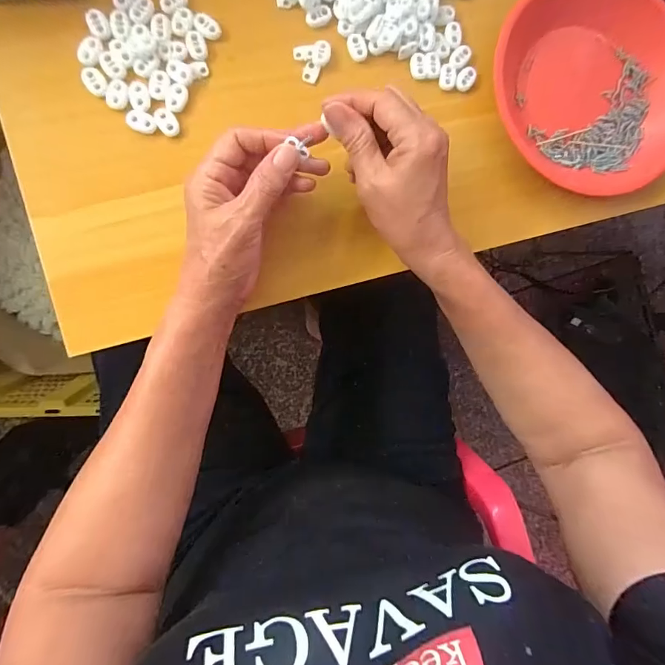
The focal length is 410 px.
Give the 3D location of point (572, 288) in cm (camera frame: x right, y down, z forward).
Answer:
(33.5, -6.6, 56.6)

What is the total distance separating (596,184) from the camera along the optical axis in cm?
35.5

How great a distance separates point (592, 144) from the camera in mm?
368

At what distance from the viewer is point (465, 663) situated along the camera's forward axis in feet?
0.652

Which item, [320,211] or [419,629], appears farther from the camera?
[320,211]

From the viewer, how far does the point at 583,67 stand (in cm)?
36.5

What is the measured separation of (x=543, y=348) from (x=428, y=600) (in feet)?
0.622

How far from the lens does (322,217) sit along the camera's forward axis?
1.154ft

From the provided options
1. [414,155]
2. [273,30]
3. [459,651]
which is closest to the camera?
[459,651]

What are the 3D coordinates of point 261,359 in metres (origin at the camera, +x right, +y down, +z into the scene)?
(-0.149, 0.049, 0.878)

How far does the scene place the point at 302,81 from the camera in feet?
1.095

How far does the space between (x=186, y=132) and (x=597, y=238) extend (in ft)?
2.039

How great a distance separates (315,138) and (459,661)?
308 mm

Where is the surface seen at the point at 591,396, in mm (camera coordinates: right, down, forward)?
(201, 47, 324)

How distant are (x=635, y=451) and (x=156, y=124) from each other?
0.444 m

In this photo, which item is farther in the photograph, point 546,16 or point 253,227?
point 546,16

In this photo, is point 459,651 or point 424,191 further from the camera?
point 424,191

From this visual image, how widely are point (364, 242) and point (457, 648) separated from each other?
27.3 cm

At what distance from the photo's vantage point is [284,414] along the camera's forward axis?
888 mm

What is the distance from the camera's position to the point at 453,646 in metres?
0.204

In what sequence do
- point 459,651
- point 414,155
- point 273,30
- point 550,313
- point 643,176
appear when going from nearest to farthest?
point 459,651 → point 414,155 → point 273,30 → point 643,176 → point 550,313

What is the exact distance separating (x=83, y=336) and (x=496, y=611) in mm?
331

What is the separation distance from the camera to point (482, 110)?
0.349 meters
